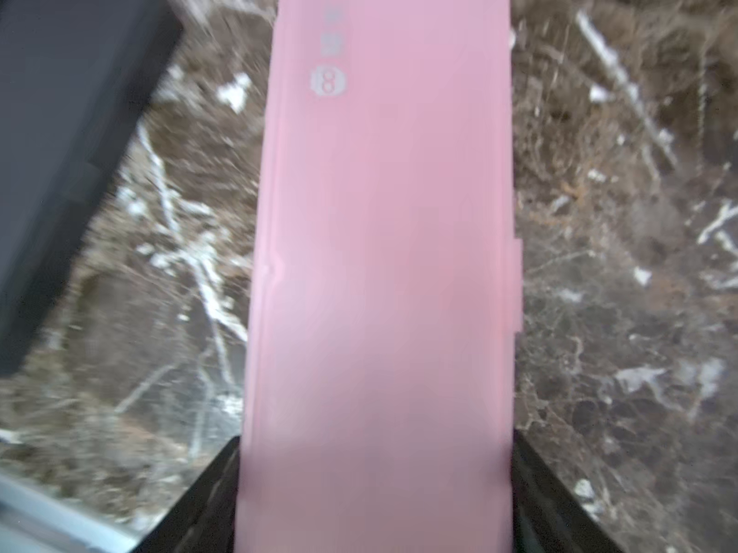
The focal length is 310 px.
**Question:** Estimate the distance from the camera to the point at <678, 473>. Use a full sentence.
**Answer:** The point at <678, 473> lies at roughly 133 mm from the camera.

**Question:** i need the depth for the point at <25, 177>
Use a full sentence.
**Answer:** The point at <25, 177> has a depth from the camera of 133 mm.

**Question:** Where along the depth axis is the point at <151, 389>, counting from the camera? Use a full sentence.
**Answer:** Looking through the camera, the point at <151, 389> is about 146 mm away.

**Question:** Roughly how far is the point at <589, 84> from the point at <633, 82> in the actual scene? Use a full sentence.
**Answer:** Between the point at <589, 84> and the point at <633, 82>, the distance is 21 mm.

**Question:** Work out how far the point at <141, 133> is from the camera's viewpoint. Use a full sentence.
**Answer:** From where the picture was taken, the point at <141, 133> is about 163 mm away.

